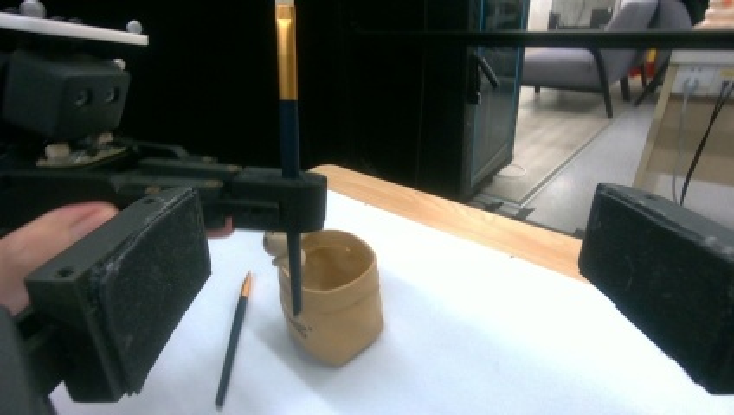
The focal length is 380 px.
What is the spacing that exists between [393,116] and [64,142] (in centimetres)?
137.4

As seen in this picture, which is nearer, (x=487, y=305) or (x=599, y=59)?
(x=487, y=305)

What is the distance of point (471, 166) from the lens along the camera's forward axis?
5.641 feet

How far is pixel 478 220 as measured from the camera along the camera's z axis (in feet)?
1.596

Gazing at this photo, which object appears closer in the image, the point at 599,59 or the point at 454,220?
the point at 454,220

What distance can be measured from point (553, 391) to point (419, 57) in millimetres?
1266

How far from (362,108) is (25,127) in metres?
1.427

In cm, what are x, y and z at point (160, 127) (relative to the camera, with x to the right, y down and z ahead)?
(-54.0, -21.0, 98.0)

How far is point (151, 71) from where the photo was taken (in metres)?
0.939

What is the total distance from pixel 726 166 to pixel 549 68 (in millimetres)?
2086

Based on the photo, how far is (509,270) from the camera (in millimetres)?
366

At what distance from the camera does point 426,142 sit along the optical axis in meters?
1.534

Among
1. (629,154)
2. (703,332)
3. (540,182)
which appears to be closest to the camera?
(703,332)

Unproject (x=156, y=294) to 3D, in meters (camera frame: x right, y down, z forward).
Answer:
(-0.039, 0.016, 0.070)

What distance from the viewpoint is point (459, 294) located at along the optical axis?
1.124 feet

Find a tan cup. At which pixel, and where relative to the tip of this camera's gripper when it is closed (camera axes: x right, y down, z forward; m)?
(340, 298), offset (-0.026, 0.054, 0.139)

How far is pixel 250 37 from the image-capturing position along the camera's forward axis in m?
1.135

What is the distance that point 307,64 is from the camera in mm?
1372
